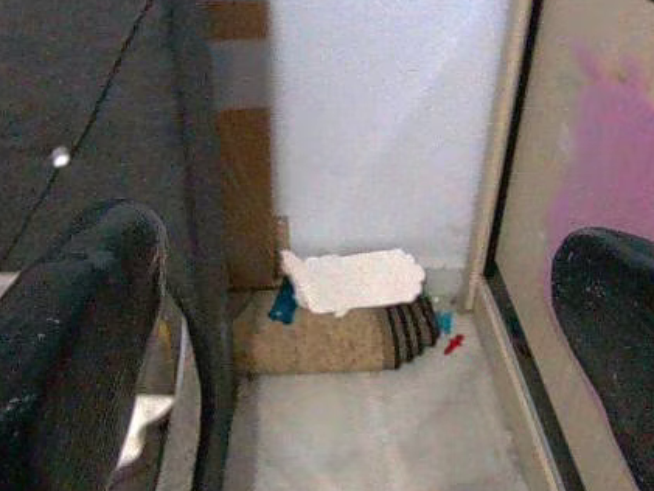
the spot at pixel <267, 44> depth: 1007 millimeters.
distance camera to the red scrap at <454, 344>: 1233 millimeters.
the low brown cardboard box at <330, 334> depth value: 1145 millimeters.
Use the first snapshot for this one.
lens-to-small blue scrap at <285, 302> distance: 1183 millimeters.
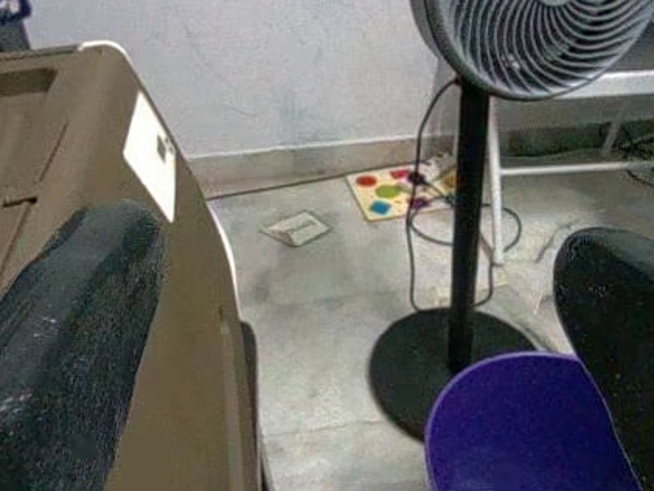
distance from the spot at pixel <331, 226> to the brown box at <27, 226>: 1165 millimeters.
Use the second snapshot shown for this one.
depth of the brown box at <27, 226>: 237 millimeters.
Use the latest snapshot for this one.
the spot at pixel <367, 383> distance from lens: 1072 millimeters.
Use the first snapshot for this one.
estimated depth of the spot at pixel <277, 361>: 1146 millimeters.
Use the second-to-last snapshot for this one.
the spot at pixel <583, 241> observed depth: 96 millimeters.
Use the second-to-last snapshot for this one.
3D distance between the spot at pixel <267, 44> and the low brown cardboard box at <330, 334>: 515 millimeters.
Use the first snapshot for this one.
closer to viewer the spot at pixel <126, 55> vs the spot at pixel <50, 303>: The spot at pixel <50, 303>.
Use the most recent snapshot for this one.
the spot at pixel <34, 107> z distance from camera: 361 millimeters.
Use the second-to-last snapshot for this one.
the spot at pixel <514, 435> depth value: 1048 millimeters.
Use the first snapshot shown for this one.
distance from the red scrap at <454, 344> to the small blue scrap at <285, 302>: 338 millimeters.
